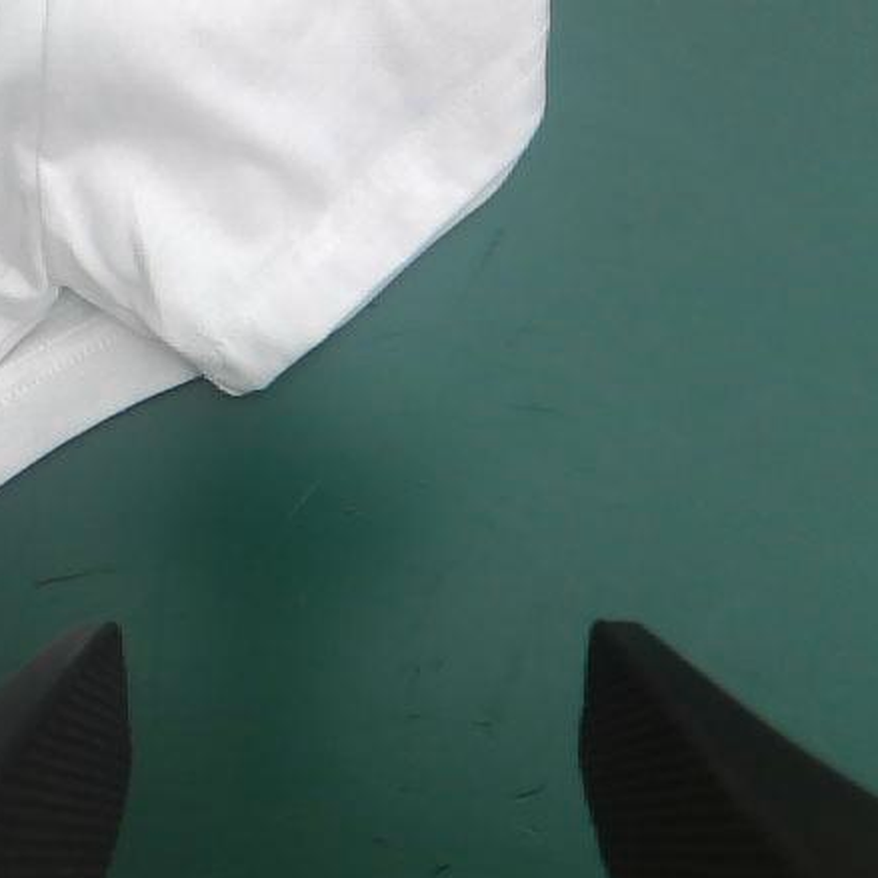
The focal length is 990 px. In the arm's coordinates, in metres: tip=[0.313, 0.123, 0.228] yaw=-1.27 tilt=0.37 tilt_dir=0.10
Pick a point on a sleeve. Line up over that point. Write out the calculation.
Sleeve: at (279, 259)
Where the gripper would land: (298, 553)
Offset right in the picture ≈ -0.007 m
Offset up in the picture ≈ 0.078 m
Picture right, in the arm's axes = (cos(yaw), sin(yaw)) = (cos(-1.27), sin(-1.27)) = (0.296, -0.955)
Picture up, in the arm's axes = (-sin(yaw), cos(yaw)) = (0.955, 0.296)
Move = offset right × picture right + offset up × picture up = -0.007 × (0.296, -0.955) + 0.078 × (0.955, 0.296) = (0.072, 0.030) m
Goal = tip + move = (0.313, 0.123) + (0.072, 0.030) = (0.385, 0.153) m
Length of the move = √(0.072² + 0.030²) = 0.078 m
Already lined up (within 0.02 m)? 0.078 ≥ 0.02, so no
